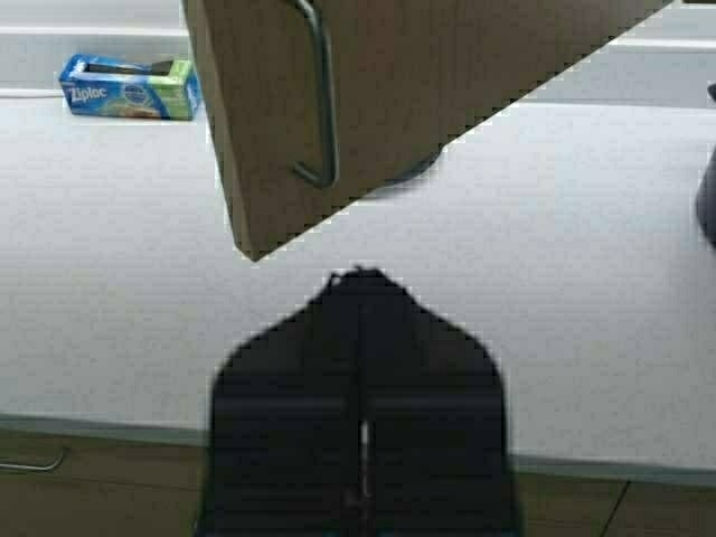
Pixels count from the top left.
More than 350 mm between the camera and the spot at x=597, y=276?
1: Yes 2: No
1
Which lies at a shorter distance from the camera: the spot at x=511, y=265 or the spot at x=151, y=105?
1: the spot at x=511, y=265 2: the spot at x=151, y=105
1
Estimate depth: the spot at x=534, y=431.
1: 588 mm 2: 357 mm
1
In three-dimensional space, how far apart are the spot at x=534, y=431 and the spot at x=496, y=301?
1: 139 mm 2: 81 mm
1
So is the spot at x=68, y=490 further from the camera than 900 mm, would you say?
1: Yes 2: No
2
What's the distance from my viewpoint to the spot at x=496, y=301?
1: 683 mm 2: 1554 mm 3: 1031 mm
1
